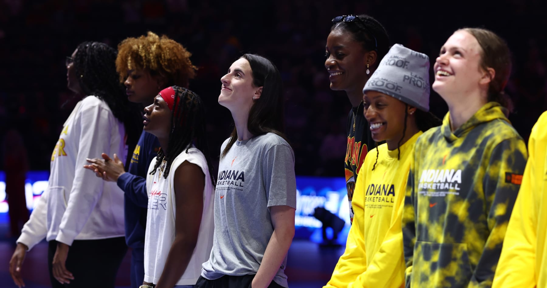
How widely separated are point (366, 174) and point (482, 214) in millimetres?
1243

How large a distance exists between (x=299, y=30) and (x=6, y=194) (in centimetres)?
730

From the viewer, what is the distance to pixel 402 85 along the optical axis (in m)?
4.70

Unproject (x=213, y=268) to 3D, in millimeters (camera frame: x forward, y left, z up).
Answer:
(5574, 280, -580)

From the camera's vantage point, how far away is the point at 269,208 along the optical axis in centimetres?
550

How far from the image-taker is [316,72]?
2311cm

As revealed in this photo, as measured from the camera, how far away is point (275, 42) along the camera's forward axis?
24406mm

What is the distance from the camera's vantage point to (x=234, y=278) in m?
5.43

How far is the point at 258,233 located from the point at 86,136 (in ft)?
8.05

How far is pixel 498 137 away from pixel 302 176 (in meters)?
14.7

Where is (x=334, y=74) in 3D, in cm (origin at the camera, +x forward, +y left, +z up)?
(578, -30, 33)

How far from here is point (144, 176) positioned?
7.27m

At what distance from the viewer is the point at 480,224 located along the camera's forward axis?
12.7 feet

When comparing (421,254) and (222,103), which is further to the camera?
(222,103)

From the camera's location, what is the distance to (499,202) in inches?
148

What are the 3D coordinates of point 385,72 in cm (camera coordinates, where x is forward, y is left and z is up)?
(476, -44, 28)

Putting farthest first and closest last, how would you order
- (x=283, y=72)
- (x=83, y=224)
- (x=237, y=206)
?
(x=283, y=72) → (x=83, y=224) → (x=237, y=206)

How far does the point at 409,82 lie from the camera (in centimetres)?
473

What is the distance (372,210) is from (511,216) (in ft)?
3.68

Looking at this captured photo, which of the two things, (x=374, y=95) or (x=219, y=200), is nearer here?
(x=374, y=95)

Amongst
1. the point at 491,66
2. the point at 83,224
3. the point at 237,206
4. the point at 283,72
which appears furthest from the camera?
the point at 283,72

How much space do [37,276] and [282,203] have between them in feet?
29.7

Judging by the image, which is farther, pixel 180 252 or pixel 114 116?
pixel 114 116
